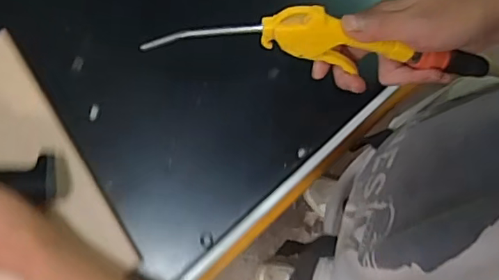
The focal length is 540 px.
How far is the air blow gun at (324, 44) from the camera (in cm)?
45.1
